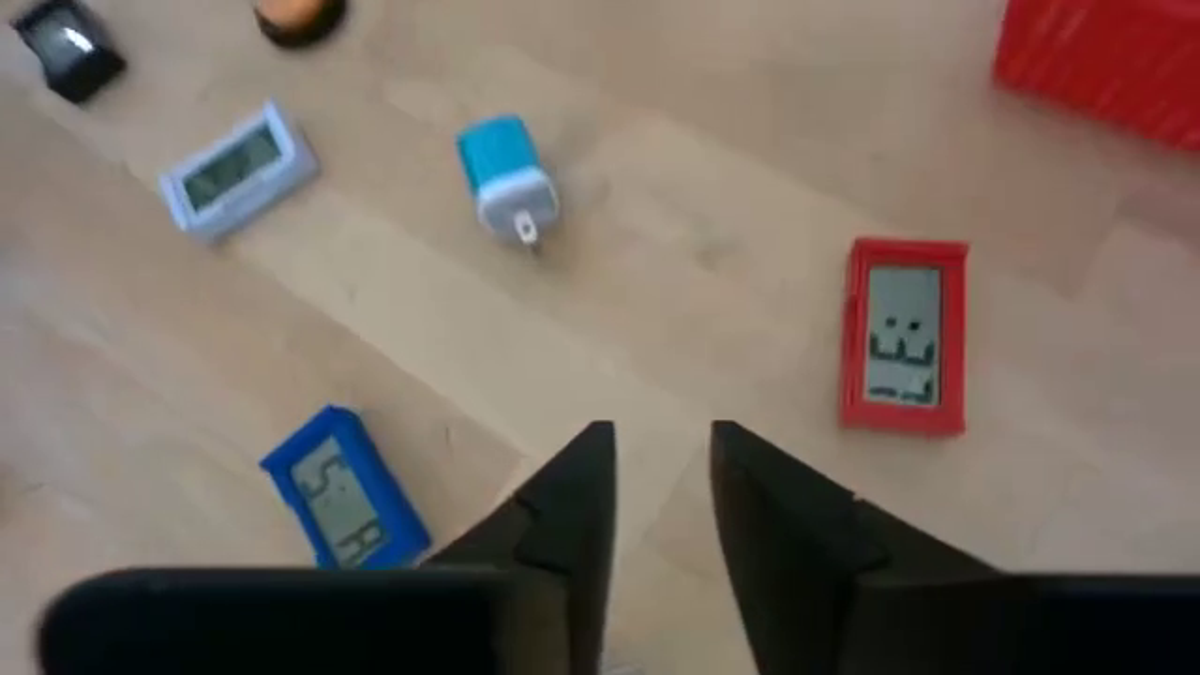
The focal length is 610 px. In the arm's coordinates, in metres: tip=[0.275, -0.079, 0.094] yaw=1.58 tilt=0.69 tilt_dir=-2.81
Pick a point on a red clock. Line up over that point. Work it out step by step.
Red clock: pixel (906, 336)
Spot straight below the gripper: (712, 477)
Offset right in the image ≈ 0.065 m
Offset up in the image ≈ 0.042 m
Image right, in the arm's axes = (cos(yaw), sin(yaw)) = (cos(1.58), sin(1.58)) = (-0.009, 1.000)
Image up, in the arm's axes = (-sin(yaw), cos(yaw)) = (-1.000, -0.009)
Move = offset right × image right + offset up × image up = 0.065 × (-0.009, 1.000) + 0.042 × (-1.000, -0.009) = (-0.043, 0.065) m
New position = tip + move = (0.275, -0.079) + (-0.043, 0.065) = (0.232, -0.014) m
Length of the move = √((-0.043)² + 0.065²) = 0.078 m
Lined up before moving (within 0.02 m)? 0.078 ≥ 0.02, so no
